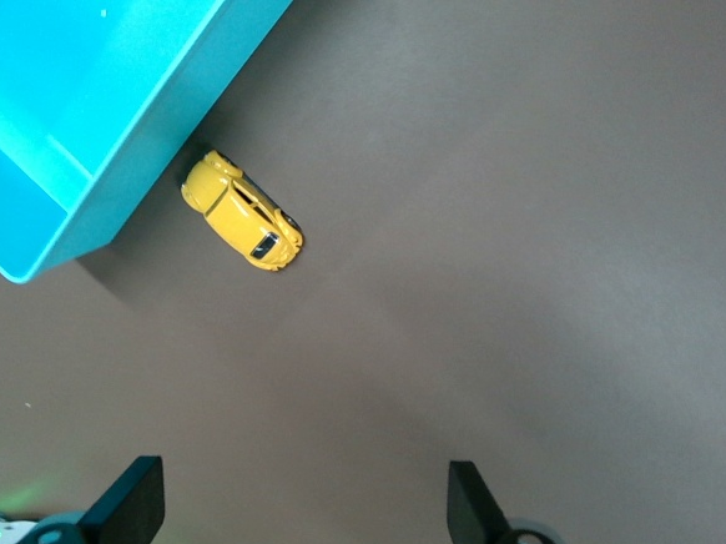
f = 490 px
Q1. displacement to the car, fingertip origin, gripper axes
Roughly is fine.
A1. left 64 mm, up 102 mm, forward 215 mm

